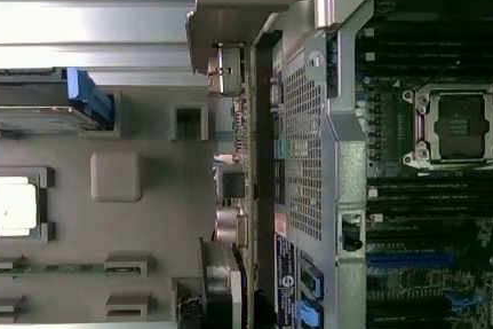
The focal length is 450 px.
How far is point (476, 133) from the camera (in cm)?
39.4
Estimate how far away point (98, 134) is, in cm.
35.7
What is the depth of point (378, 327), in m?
0.399
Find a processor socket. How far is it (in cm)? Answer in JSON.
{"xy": [460, 119], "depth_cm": 39.3}
